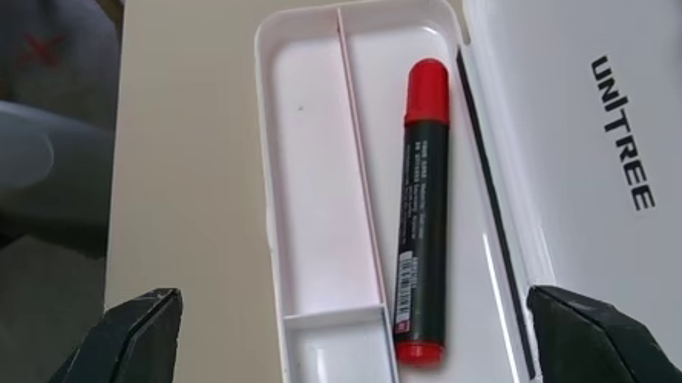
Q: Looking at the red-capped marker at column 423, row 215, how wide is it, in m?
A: I'd say 0.017 meters.
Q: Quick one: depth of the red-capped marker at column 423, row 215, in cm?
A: Approximately 22.2 centimeters.
